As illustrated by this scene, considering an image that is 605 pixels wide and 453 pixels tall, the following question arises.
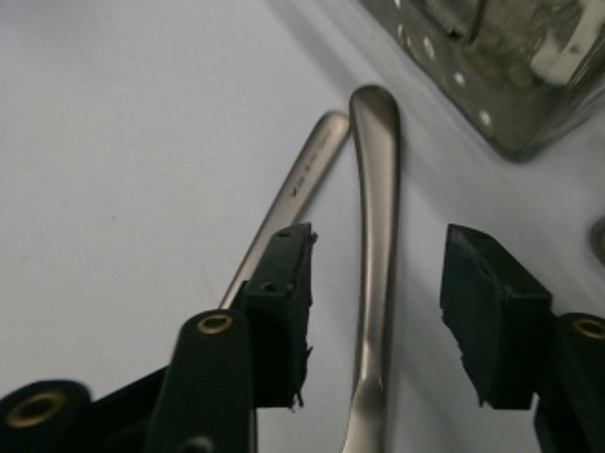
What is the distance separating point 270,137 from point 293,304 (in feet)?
0.326

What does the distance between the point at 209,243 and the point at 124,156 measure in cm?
5.3

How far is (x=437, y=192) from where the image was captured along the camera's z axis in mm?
142

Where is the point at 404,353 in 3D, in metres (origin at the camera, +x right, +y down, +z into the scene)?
(0.033, 0.041, 0.130)

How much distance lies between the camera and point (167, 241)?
0.514ft

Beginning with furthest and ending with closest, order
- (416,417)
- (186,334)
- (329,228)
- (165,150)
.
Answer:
1. (165,150)
2. (329,228)
3. (416,417)
4. (186,334)

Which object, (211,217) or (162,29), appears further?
(162,29)

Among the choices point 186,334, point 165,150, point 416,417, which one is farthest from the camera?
point 165,150

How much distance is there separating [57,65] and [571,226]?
218 mm

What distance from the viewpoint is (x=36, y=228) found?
169 mm

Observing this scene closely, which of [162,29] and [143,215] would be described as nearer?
[143,215]

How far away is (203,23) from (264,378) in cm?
16.1

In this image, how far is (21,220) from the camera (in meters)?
0.171

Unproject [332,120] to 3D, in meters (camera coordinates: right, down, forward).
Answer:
(0.012, -0.040, 0.156)

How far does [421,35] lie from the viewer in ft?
0.451

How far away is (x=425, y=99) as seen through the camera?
15.2 centimetres

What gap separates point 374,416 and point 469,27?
0.119 meters

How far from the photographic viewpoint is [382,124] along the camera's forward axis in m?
0.147

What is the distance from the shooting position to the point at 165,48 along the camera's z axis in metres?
0.181

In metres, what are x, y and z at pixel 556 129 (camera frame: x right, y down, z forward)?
(0.080, -0.031, 0.123)

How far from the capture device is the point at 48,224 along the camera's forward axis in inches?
6.63

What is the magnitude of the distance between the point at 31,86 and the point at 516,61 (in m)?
0.195

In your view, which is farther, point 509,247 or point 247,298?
point 509,247
